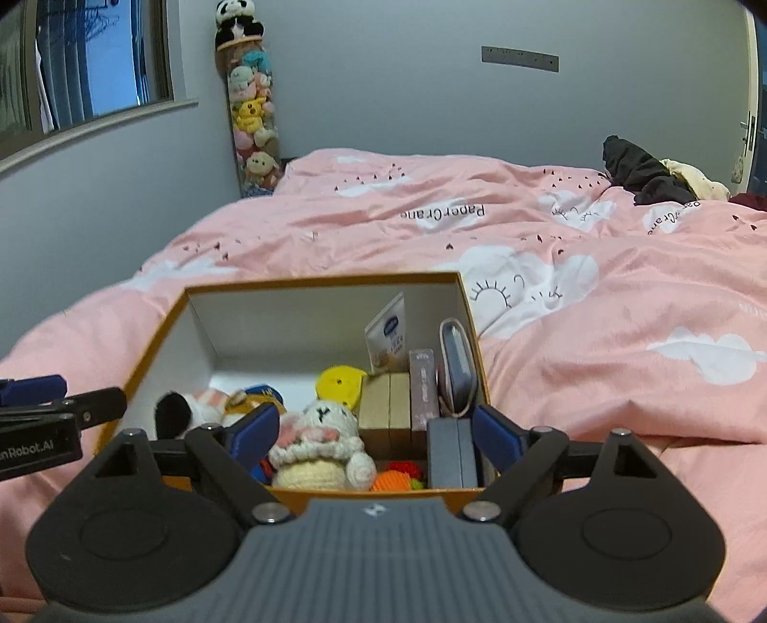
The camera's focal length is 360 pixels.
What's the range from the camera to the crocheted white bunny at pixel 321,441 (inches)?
10.0 inches
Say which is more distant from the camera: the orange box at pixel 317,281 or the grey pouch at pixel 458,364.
The orange box
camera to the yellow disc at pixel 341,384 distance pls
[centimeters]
36.8 centimeters
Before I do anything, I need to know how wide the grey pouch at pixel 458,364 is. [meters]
0.026 meters
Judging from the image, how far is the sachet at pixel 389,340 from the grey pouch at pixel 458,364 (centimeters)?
7.4 centimeters
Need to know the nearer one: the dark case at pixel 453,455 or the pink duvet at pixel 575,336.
The dark case
